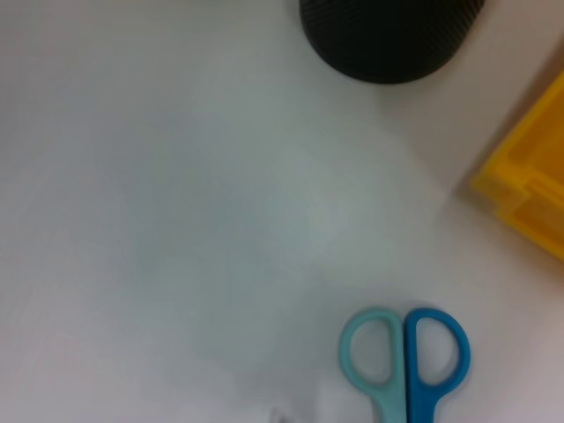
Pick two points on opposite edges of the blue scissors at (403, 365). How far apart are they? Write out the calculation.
True size: about 5.1 cm
Edges: (340, 365), (469, 365)
Size in the image = 469 - 340 = 129 px
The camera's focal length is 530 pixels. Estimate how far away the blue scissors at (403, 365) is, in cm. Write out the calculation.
Distance = focal length * true size / size in the image = 530 * 5.1 / 129 = 21.0 cm
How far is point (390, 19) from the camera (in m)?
0.196
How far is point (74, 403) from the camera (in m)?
0.218
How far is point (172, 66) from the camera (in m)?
0.247
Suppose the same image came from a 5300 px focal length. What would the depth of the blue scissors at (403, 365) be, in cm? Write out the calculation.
Distance = focal length * true size / size in the image = 5300 * 5.1 / 129 = 209.5 cm
